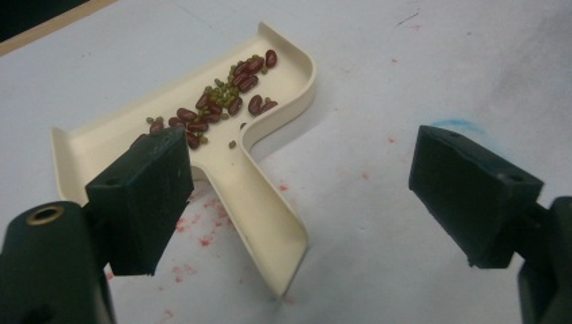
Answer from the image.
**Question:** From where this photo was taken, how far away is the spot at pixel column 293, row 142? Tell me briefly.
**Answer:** 18.4 centimetres or so.

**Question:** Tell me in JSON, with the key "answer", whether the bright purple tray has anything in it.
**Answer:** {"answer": "The tray is cream, not bright purple, and it does have beans in it."}

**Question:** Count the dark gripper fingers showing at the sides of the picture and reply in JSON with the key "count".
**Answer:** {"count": 2}

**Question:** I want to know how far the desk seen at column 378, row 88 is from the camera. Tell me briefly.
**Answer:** That's 19.8 centimetres.

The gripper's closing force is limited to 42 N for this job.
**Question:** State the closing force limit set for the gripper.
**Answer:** The gripper's closing force is limited to 42 N.

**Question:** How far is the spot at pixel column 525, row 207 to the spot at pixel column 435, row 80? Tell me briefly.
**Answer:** Somewhere around 14.8 centimetres.

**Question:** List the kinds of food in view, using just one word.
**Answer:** Beans

